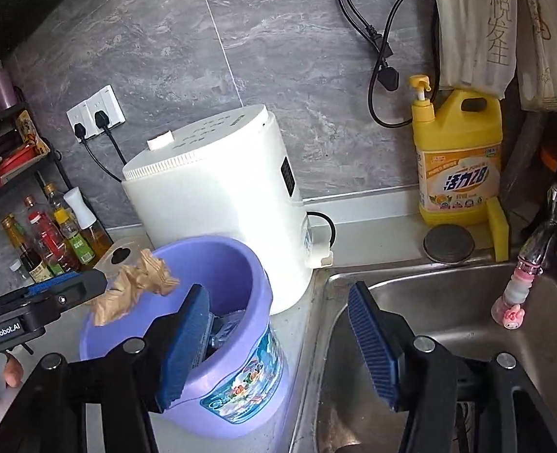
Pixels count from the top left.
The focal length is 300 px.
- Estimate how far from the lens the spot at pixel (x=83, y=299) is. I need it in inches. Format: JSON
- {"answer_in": 6.4}
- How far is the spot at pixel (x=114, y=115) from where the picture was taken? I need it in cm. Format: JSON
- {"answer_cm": 52.2}
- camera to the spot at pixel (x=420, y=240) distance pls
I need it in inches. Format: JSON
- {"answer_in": 17.5}
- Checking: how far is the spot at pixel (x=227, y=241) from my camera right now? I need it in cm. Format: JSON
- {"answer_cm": 29.8}
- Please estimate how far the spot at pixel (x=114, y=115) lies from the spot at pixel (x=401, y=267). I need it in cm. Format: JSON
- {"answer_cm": 60.6}
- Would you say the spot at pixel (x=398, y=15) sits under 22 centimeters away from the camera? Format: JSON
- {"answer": false}
